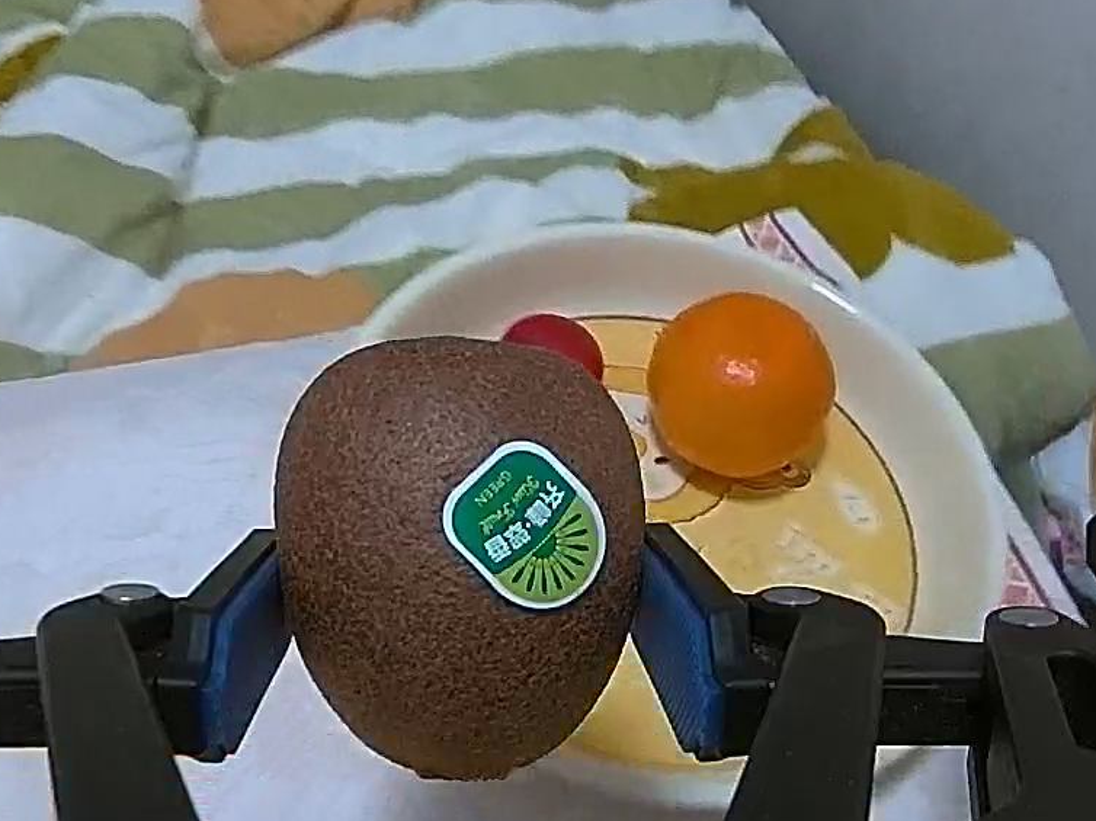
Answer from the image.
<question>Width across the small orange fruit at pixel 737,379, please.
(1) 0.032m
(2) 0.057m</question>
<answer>(2)</answer>
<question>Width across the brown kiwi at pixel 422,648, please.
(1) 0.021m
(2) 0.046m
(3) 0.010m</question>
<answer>(2)</answer>
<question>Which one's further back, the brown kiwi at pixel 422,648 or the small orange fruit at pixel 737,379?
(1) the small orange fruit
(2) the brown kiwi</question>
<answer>(1)</answer>
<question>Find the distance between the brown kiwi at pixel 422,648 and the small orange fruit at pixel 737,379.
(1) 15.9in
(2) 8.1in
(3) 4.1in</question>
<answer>(2)</answer>
